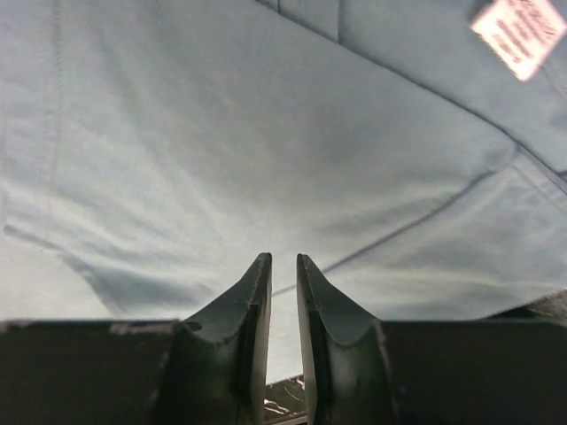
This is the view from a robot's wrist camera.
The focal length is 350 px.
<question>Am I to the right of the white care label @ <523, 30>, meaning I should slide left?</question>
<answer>Nope.</answer>
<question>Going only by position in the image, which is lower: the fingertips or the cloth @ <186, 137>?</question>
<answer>The fingertips.</answer>
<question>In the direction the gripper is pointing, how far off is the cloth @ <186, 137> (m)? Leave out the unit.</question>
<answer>0.048</answer>
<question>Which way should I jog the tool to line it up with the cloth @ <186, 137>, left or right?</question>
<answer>left</answer>
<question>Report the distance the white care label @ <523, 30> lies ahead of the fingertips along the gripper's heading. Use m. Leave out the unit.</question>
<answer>0.041</answer>
